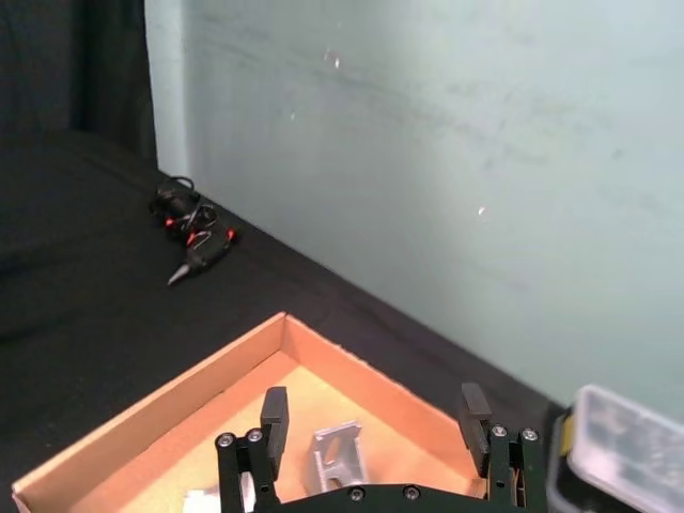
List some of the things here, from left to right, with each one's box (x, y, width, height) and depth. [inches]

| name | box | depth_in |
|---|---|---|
| cardboard box | [13, 314, 469, 199] | 10.4 |
| clear plastic container | [568, 385, 116, 128] | 11.2 |

